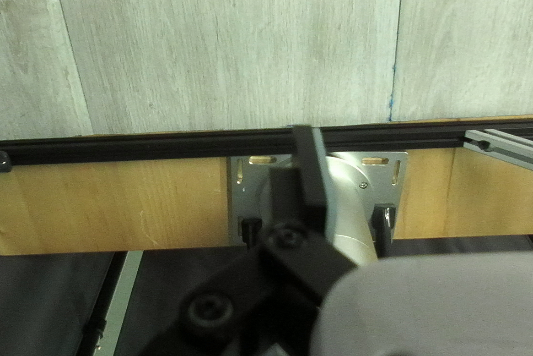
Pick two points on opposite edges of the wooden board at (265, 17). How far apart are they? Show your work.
Actual span ≈ 30.4 cm
Opposite edges: (66, 17), (397, 17)
Span in the image = 397 - 66 = 331 px
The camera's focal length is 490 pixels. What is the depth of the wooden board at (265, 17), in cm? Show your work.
Distance from the camera = focal length · actual span / span in the image = 490 · 30.4 / 331 = 45.0 cm
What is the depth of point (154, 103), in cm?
49.9
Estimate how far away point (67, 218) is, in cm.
57.6
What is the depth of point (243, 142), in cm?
50.9
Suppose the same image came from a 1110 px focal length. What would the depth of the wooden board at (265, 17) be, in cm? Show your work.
Distance from the camera = focal length · actual span / span in the image = 1110 · 30.4 / 331 = 101.9 cm
